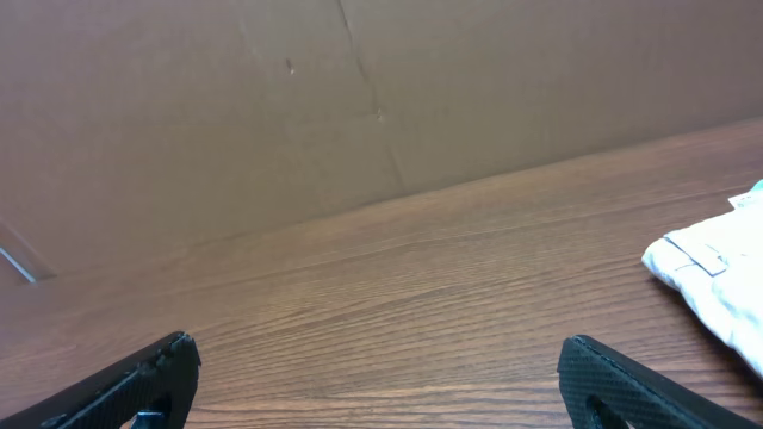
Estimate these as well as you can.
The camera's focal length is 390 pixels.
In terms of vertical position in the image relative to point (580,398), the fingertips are further up.
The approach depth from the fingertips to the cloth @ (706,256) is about 6.7 inches.
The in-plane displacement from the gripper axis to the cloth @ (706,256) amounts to 9.4 inches to the right and 2.9 inches down.
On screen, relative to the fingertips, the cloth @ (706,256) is higher.
